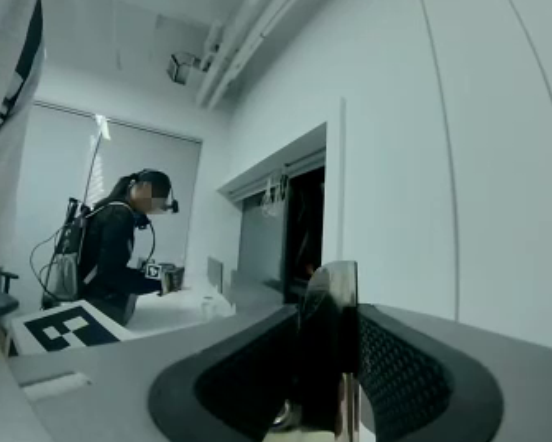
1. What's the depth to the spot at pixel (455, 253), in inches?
About 19.6 inches.
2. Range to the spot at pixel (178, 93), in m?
About 2.217 metres.
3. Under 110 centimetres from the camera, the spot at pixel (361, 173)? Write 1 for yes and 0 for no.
1
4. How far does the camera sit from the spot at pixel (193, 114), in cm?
About 227.3 centimetres.
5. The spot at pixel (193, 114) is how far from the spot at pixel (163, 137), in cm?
About 35.5 centimetres.
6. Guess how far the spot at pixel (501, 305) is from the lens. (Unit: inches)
About 15.6 inches.
